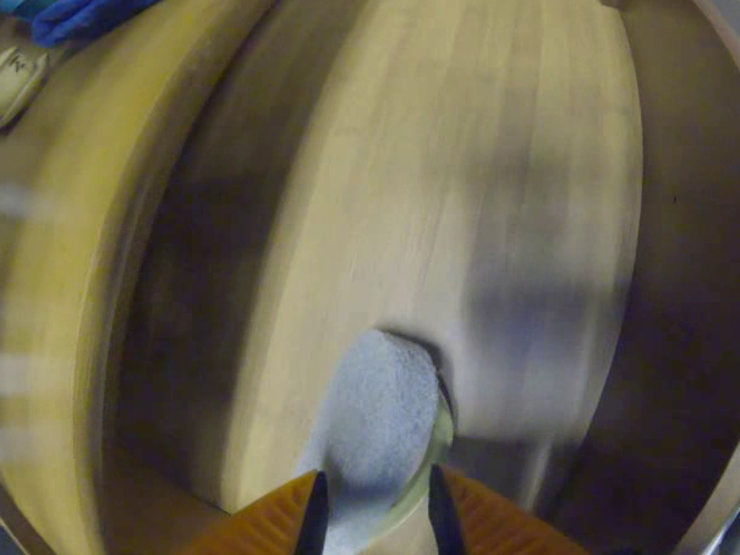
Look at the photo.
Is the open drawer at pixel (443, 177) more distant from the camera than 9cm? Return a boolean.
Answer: True
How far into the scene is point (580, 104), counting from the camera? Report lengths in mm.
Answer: Somewhere near 197mm.
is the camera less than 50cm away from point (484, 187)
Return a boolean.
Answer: True
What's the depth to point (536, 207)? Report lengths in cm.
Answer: 20cm.
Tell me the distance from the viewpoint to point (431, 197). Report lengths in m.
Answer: 0.21m or so.
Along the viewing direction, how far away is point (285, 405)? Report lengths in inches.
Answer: About 8in from the camera.
